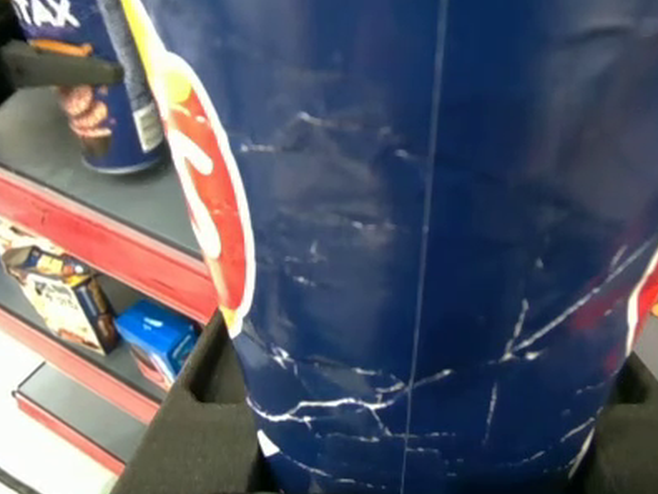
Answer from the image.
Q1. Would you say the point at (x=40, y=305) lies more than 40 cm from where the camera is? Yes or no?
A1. Yes

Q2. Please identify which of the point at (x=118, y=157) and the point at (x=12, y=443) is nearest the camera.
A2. point at (x=118, y=157)

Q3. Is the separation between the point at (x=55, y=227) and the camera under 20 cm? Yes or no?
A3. No

